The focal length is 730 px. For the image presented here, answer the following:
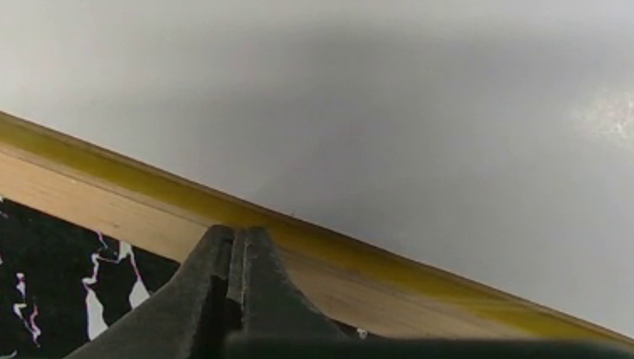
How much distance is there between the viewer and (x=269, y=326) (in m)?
0.090

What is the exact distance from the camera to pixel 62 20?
0.456ft

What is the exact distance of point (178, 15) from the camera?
0.135 m

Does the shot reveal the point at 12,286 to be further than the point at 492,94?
Yes

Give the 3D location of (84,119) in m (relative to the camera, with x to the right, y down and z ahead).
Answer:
(-0.049, -0.012, 0.148)

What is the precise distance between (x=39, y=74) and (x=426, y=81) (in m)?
0.078

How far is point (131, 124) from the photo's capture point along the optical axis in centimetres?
14.7

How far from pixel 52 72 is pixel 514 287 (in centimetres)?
10.3

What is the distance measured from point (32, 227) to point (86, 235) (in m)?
0.016

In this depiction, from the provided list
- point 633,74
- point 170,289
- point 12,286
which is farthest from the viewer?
point 12,286

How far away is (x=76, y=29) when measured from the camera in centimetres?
13.9

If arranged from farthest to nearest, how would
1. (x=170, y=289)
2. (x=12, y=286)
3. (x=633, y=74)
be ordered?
(x=12, y=286), (x=633, y=74), (x=170, y=289)

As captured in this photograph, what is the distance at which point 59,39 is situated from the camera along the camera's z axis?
5.55 inches

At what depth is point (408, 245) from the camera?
15.0 centimetres

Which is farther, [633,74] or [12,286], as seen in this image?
[12,286]

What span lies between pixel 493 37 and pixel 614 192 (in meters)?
0.038

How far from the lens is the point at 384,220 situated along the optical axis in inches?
5.83

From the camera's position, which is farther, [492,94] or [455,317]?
[455,317]

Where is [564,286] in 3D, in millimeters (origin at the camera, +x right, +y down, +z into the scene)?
(49, 21, 149)

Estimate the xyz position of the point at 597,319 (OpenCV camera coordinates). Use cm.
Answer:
(5.6, 2.8, 15.0)

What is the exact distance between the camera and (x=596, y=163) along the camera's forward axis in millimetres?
136
